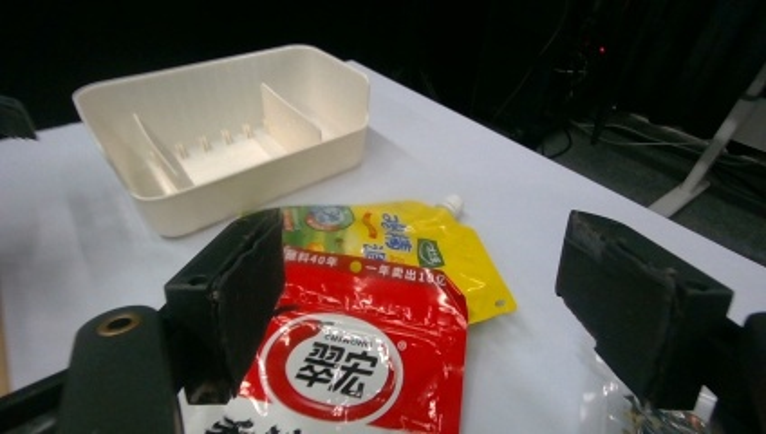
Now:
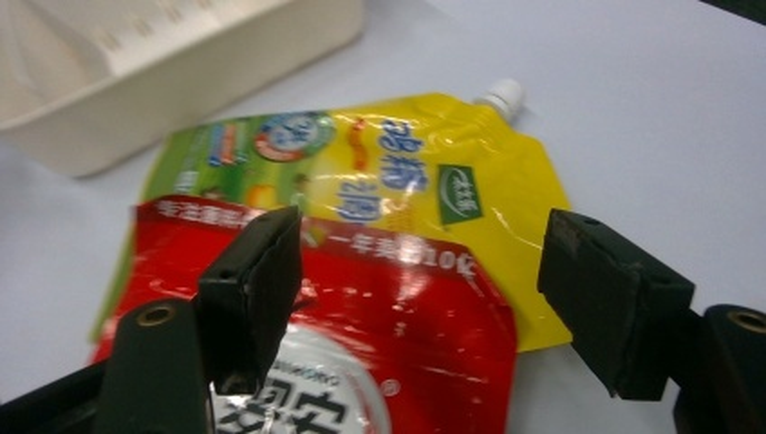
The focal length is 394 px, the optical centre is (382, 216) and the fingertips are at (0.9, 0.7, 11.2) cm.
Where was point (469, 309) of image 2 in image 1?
[443, 302]
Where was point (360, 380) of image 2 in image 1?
[385, 343]
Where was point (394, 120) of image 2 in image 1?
[389, 213]
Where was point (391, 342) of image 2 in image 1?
[401, 322]
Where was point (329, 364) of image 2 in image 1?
[365, 335]
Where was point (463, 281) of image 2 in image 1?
[440, 288]
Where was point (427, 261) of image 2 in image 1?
[419, 279]
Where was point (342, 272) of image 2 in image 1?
[373, 285]
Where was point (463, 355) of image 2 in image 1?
[440, 326]
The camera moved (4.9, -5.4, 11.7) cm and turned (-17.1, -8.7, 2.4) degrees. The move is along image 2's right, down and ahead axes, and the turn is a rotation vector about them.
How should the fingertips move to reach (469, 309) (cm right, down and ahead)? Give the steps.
In image 1: (443, 302)
Lens distortion: small
Without the rotation = (443, 302) rotated by (17.1, 8.7, -2.4) degrees = (506, 180)
Shift in y = 180 - 309 = -129 px
Pixels from centre = 180 - 216 = -36 px
Depth = (focal length * move down - pixels from centre * move ahead) / shift = (394 * (-5.4) - (-36) * 11.7) / (-129) = (-2127.6 - (-421.2)) / (-129) = -1706.4 / (-129) = 13.2 cm
Right of the camera = (x - centre x) * depth / focal length = (469 - 382) * 13.2 / 394 = 2.9 cm
Down from the camera = (y - centre y) * depth / focal length = (309 - 216) * 13.2 / 394 = 3.1 cm
From the fingertips = (right, down, depth) - fingertips = (2.9, 3.1, 13.2) - (0.9, 0.7, 11.2) = (2.0, 2.4, 2.0) cm
Between the fingers? no
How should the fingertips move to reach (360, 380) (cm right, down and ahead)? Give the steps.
In image 1: (385, 343)
Lens distortion: small
Without the rotation = (385, 343) rotated by (17.1, 8.7, -2.4) degrees = (447, 220)
Shift in y = 220 - 380 = -160 px
Pixels from centre = 220 - 216 = 4 px
Depth = (focal length * move down - pixels from centre * move ahead) / shift = (394 * (-5.4) - 4 * 11.7) / (-160) = (-2127.6 - 46.8) / (-160) = -2174.4 / (-160) = 13.6 cm
Right of the camera = (x - centre x) * depth / focal length = (360 - 382) * 13.6 / 394 = -0.8 cm
Down from the camera = (y - centre y) * depth / focal length = (380 - 216) * 13.6 / 394 = 5.7 cm
From the fingertips = (right, down, depth) - fingertips = (-0.8, 5.7, 13.6) - (0.9, 0.7, 11.2) = (-1.7, 5.0, 2.4) cm
Between the fingers? no
